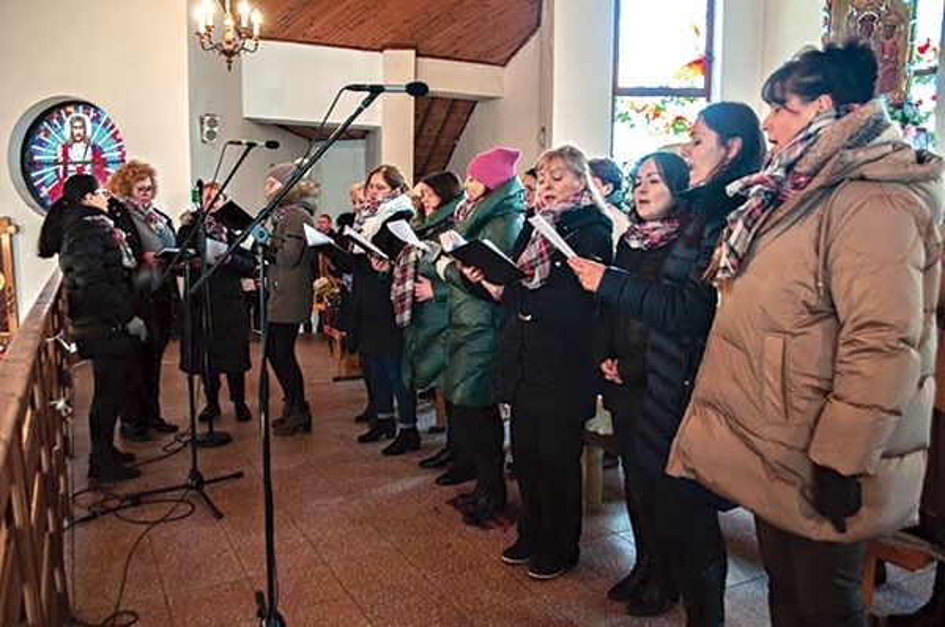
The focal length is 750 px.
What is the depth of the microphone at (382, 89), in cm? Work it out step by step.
Edge pixels: (342, 89), (429, 89)
Actual size across the line of sight: about 21.5 cm
Apparent size = 429 - 342 = 87 px
Depth = focal length * actual size / apparent size = 750 * 21.5 / 87 = 185.3 cm
